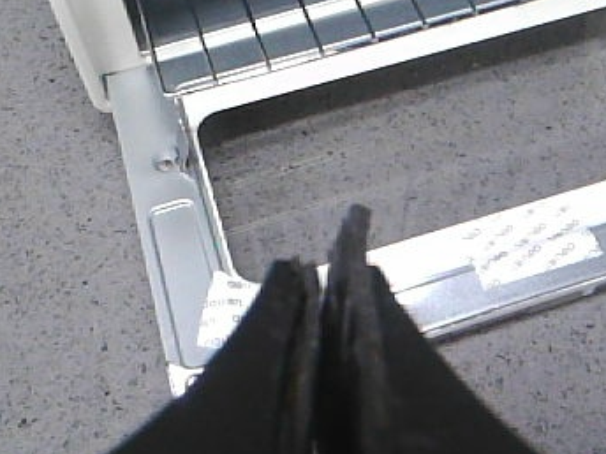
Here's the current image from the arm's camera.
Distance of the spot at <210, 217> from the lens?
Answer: It's about 357mm away.
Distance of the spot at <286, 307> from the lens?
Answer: It's about 109mm away.
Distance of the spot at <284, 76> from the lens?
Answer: It's about 390mm away.
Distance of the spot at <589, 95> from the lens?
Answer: It's about 420mm away.
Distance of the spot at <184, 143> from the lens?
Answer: It's about 375mm away.
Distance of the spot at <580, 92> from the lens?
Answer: It's about 421mm away.
